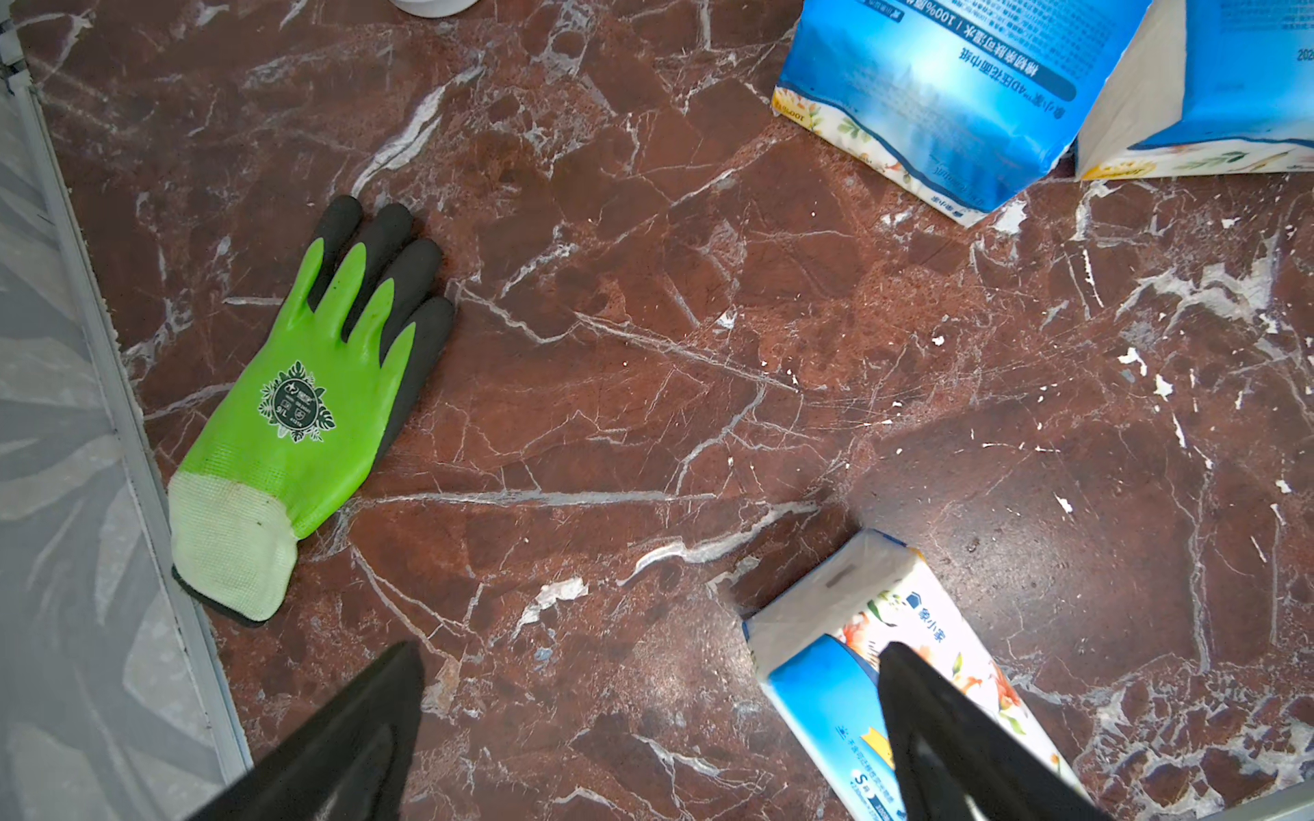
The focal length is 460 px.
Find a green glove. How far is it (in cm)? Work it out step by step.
Location: (308, 420)
Edges: (244, 370), (385, 451)
Size in the image = sqrt((385 - 244)^2 + (451 - 370)^2) = 163 px
Physical size ≈ 9.6 cm
Distance from the camera = focal length * physical size / size in the image = 460 * 9.6 / 163 = 27.1 cm
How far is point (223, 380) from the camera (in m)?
0.293
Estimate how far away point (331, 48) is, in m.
0.291
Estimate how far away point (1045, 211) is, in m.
0.267
